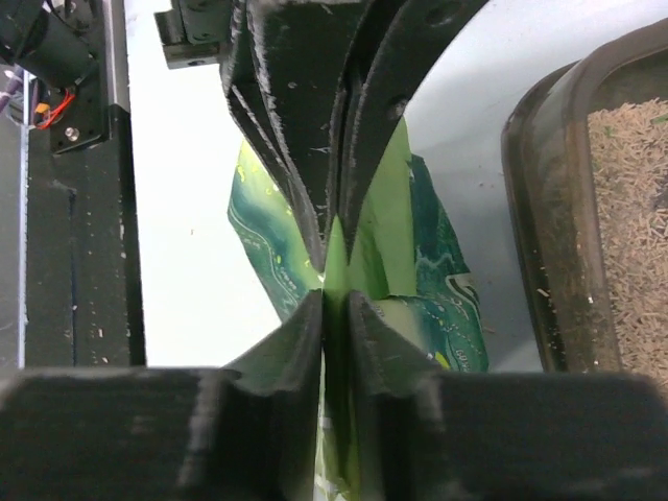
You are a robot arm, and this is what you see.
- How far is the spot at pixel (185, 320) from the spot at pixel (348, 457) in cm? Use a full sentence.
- Taking depth into account, the spot at pixel (185, 320) and the spot at pixel (348, 457) are 28.2 cm apart.
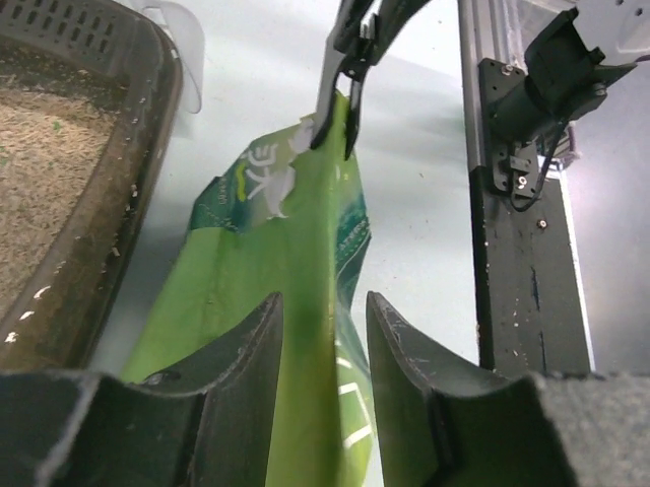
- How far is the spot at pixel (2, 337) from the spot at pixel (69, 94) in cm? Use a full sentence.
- Taking depth into account, the spot at pixel (2, 337) and the spot at pixel (69, 94) are 24.7 cm apart.
